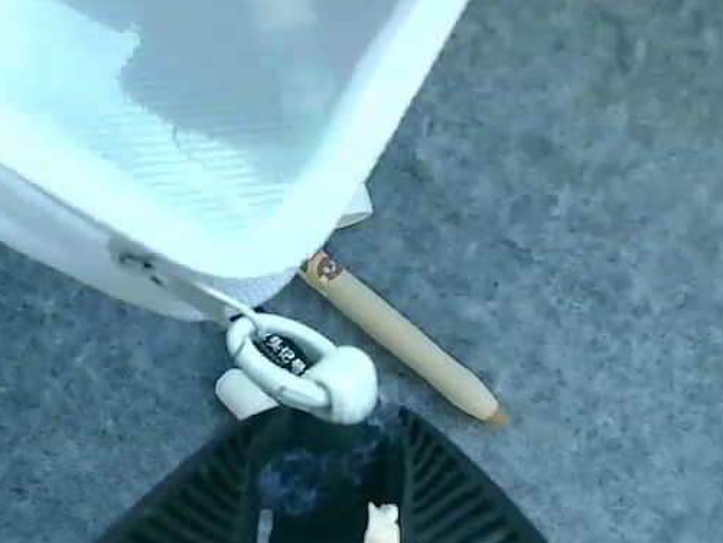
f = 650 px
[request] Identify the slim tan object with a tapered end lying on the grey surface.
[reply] It looks like a pen or a crayon-style pencil.
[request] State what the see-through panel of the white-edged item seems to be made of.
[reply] It seems to be made of a fine mesh fabric.
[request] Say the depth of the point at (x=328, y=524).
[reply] 0.111 meters.
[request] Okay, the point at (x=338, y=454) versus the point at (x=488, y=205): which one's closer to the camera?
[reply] The point at (x=338, y=454).
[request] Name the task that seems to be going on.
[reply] Handling a white zippered pouch
